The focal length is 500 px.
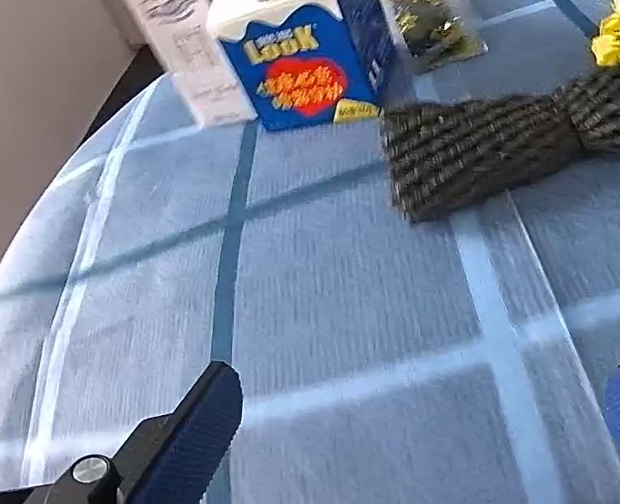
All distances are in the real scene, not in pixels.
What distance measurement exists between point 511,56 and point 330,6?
10.7 centimetres

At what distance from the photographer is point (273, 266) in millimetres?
218

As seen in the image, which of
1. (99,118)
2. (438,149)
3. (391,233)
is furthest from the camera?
(99,118)

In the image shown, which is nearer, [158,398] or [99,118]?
[158,398]

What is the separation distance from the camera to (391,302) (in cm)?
18.2

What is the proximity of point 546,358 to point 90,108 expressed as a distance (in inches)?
83.58

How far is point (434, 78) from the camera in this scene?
259 mm

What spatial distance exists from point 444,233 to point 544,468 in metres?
0.099

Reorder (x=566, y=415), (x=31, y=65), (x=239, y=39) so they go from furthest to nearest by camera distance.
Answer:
(x=31, y=65) → (x=239, y=39) → (x=566, y=415)

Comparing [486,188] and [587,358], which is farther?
[486,188]

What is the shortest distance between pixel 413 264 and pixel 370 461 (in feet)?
0.253

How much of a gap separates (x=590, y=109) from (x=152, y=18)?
23.9 cm

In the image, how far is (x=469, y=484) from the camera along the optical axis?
0.130 metres

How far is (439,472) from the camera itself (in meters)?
0.136

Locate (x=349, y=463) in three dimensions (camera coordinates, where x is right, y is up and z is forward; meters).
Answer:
(0.010, -0.068, 0.150)

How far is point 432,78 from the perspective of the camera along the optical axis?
26.0cm

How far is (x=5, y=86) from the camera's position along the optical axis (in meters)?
1.447

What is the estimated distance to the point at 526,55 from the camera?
24.1 cm

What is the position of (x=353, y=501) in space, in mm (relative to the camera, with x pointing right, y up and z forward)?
(10, -77, 141)

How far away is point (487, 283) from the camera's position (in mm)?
169

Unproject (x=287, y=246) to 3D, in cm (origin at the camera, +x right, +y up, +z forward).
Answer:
(-1.0, 0.2, 22.2)

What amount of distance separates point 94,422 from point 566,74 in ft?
0.930

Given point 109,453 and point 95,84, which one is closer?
point 109,453
